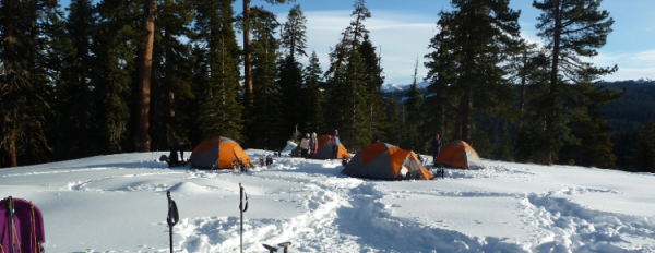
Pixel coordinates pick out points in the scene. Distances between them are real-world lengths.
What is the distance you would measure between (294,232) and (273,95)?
2381 centimetres

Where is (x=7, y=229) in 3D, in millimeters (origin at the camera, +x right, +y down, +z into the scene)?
(-3611, 1163, 3795)

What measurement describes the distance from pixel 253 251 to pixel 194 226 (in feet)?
4.38

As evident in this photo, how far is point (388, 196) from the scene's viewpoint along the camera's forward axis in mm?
8305

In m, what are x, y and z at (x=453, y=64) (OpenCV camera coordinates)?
(8.10, -3.96, 21.64)

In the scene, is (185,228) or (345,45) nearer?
(185,228)

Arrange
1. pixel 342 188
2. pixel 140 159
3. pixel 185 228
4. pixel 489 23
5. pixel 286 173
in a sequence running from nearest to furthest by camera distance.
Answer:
pixel 185 228 < pixel 342 188 < pixel 286 173 < pixel 140 159 < pixel 489 23

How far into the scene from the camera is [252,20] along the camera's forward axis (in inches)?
966

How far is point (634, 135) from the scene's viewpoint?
239 feet

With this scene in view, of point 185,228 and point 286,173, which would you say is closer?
point 185,228

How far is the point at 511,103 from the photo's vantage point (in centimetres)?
2069

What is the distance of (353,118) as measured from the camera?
28234 millimetres

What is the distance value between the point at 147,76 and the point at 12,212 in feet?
50.5

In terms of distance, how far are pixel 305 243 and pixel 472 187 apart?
6366 mm

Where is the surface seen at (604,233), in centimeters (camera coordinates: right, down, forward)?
(460, 179, 559)

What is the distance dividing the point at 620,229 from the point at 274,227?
235 inches

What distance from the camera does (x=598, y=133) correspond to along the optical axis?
25.8m

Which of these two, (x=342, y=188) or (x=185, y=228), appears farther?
(x=342, y=188)

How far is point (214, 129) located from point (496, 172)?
59.0ft

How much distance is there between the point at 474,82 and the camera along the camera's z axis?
20.2 m

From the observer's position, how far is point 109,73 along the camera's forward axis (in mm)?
23234

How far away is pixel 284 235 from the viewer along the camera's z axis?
5.57 metres

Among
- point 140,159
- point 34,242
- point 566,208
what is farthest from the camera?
point 140,159
